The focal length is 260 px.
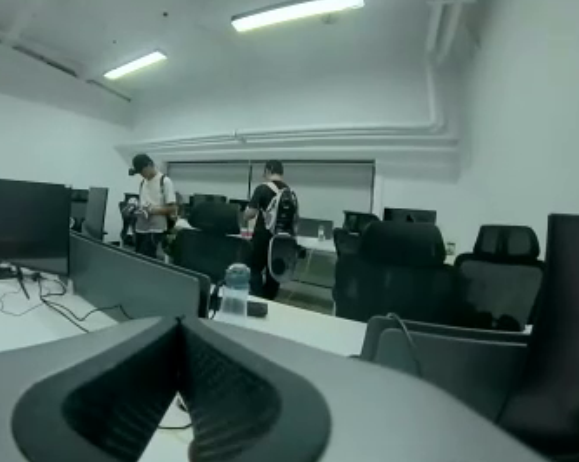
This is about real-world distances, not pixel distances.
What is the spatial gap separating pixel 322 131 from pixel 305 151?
0.63m

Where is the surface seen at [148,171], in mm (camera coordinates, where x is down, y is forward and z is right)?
(-629, 2457, -1469)

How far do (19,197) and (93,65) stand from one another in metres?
4.24

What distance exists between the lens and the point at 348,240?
2.28 m

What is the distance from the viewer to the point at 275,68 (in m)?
3.33

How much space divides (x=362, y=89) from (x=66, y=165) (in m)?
4.62

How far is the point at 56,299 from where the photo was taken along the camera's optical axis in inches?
29.27

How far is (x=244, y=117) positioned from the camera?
3.57 metres

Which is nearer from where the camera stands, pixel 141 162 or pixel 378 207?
pixel 141 162

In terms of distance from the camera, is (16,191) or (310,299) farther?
(310,299)

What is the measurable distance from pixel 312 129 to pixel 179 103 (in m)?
2.48

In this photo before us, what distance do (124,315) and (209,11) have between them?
3.36 meters

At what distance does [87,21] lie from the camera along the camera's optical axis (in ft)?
6.71

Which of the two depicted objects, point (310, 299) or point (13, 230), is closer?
point (13, 230)

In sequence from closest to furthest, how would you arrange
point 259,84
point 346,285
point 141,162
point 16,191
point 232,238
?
1. point 16,191
2. point 346,285
3. point 232,238
4. point 141,162
5. point 259,84

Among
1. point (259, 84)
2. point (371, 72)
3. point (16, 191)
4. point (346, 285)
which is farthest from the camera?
point (259, 84)

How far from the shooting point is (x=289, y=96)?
10.887 feet

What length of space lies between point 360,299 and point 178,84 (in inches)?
177.72

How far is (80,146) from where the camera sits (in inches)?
133.54

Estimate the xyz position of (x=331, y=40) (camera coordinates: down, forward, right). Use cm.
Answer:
(-238.0, 301.8, 70.6)

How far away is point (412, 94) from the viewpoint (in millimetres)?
2851

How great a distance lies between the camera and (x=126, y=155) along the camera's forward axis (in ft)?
14.46

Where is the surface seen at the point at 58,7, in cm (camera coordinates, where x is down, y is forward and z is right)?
(-278.5, 162.9, -259.8)
